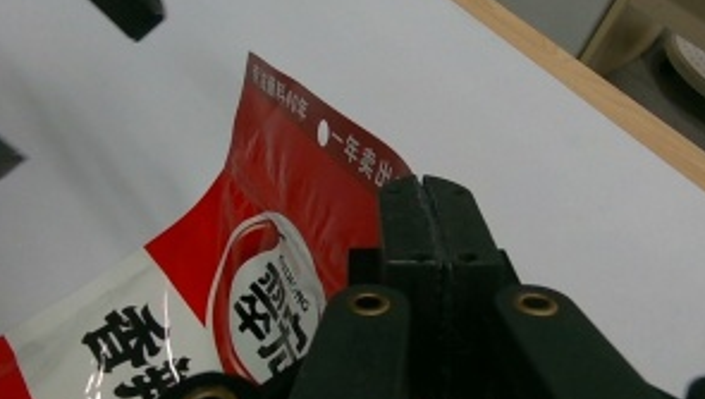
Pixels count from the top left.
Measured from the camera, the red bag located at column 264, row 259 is 0.197 metres away.
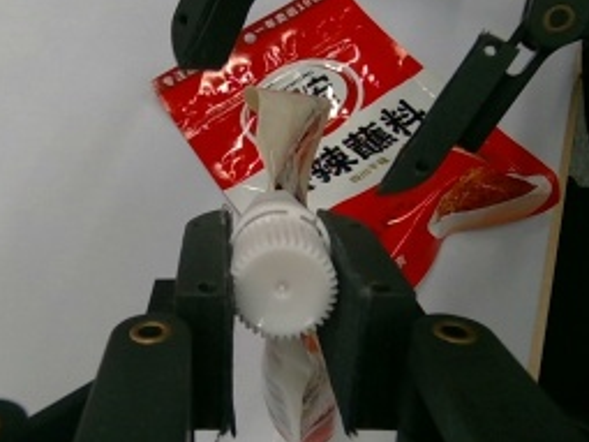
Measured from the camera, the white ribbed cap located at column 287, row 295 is 0.091 metres away.
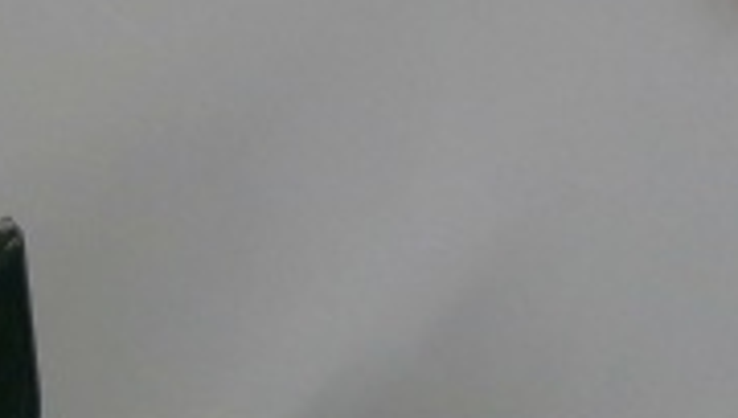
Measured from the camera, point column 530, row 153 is 0.183 metres away.
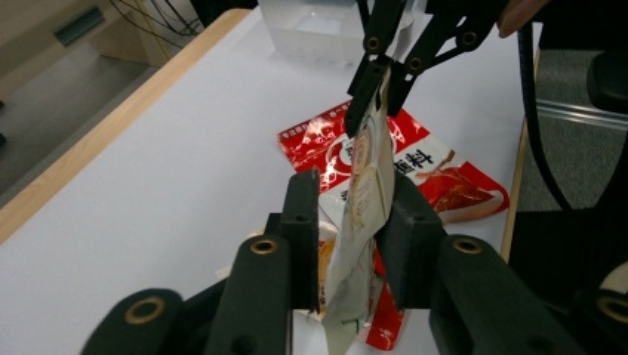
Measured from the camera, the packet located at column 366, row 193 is 0.091 metres away.
